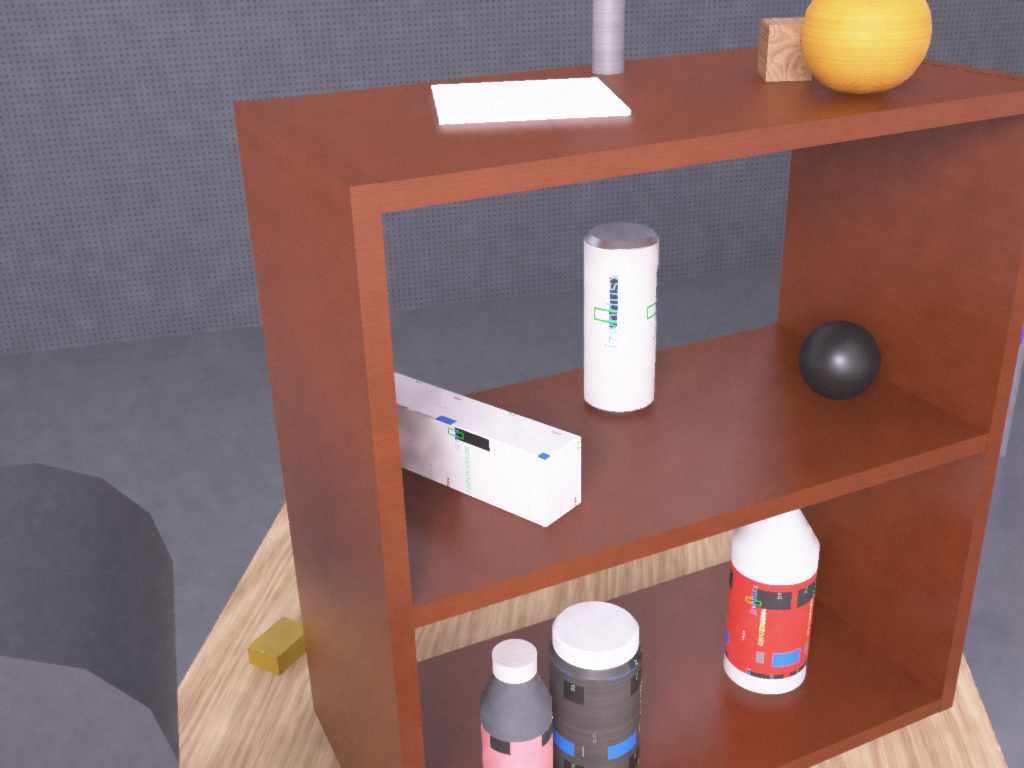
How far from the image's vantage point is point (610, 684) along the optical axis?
2.436 ft

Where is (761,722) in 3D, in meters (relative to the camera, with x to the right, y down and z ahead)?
(0.195, 0.265, 0.856)

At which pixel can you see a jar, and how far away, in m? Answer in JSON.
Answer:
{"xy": [595, 687], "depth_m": 0.742}

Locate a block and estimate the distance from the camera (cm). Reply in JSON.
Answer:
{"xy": [781, 51], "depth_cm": 70.0}

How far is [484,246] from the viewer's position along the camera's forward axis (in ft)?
12.311

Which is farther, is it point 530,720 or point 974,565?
point 974,565

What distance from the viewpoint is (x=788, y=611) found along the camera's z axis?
850 millimetres

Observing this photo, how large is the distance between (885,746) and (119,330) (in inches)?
124.79

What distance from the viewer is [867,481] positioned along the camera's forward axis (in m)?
0.735

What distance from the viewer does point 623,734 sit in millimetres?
767

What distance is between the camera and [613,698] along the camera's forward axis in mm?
748

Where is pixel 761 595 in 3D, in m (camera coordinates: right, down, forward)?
(0.193, 0.164, 0.847)

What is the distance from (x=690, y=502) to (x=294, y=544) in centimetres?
30.7

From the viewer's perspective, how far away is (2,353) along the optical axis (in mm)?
3504

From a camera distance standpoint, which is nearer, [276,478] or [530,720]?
[530,720]

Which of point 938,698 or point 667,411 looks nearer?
point 667,411

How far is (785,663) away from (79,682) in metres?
0.667

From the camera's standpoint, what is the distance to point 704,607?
0.990 metres

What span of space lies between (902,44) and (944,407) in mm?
295
